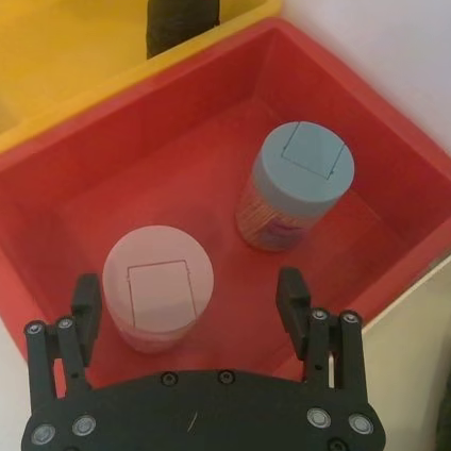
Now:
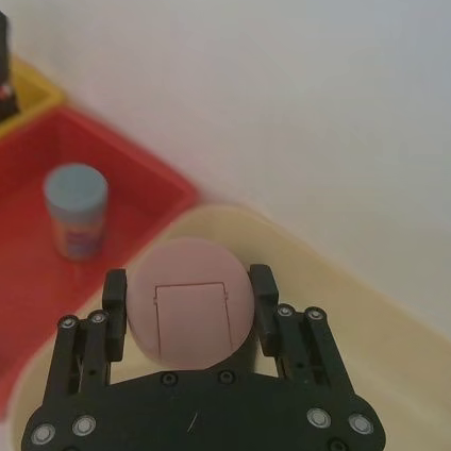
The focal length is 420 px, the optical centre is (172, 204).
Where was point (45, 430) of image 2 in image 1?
on the gripper
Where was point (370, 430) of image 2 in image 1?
on the gripper
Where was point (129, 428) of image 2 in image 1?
on the gripper
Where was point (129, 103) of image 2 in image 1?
[395, 31]
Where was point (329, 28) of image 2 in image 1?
out of view
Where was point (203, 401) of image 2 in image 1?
on the gripper
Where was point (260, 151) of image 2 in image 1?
out of view
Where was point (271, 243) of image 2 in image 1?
out of view
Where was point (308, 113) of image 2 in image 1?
out of view
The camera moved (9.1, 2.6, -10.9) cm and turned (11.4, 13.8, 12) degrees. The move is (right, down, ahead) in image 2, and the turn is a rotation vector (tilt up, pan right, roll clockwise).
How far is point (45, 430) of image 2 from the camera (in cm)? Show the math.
In image 1: it moves with the camera, so can't triangulate
Depth ~ 10.4 cm
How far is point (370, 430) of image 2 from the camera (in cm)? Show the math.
In image 1: it moves with the camera, so can't triangulate
Depth ~ 10.0 cm
